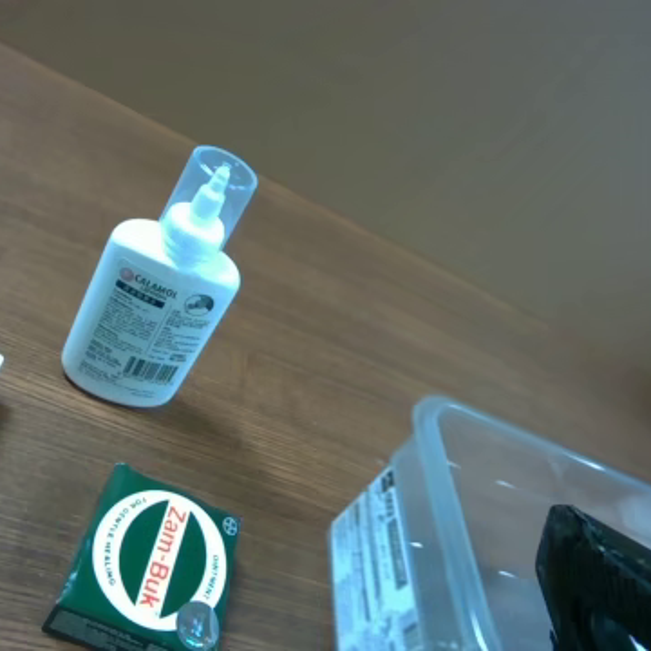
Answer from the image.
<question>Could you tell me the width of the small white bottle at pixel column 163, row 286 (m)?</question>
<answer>0.06m</answer>
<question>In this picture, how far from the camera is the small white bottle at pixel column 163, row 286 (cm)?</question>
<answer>26cm</answer>
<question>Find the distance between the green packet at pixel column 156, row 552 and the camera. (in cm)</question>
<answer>23cm</answer>
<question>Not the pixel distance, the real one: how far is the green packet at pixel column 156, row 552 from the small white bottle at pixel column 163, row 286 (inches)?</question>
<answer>4in</answer>
